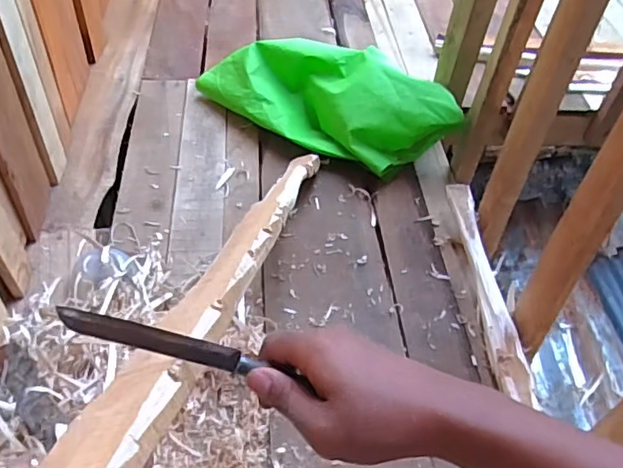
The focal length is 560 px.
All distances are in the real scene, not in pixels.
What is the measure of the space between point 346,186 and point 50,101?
1.701 ft

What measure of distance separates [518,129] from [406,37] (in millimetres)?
673

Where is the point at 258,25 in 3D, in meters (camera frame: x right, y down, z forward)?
(-0.128, -0.503, 1.362)

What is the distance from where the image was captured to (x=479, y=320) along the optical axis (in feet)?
2.704

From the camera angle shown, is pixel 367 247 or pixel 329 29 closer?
pixel 367 247

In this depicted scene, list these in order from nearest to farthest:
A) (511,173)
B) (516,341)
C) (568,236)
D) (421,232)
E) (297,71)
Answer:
1. (568,236)
2. (516,341)
3. (511,173)
4. (421,232)
5. (297,71)

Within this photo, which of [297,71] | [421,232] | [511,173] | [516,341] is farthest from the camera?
[297,71]

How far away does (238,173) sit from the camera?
1003 mm

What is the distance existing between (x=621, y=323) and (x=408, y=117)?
32.79 inches

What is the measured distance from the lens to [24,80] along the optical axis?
2.729 ft

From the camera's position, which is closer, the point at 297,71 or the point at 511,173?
the point at 511,173

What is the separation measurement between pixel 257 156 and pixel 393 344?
43.9 cm

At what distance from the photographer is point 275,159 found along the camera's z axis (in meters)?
1.022

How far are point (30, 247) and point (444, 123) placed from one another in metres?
0.700

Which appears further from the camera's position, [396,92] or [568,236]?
[396,92]

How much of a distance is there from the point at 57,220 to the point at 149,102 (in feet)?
1.129

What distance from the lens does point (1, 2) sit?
2.507 ft

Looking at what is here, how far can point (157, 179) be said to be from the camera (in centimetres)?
98.4

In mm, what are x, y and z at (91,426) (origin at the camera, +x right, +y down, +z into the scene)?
(-119, 104, 304)

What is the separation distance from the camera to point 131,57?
1227 millimetres

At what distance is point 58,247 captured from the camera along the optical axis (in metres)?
0.866

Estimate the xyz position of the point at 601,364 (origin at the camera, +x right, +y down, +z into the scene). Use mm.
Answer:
(655, 295, 1271)

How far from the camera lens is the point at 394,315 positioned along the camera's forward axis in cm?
82.0
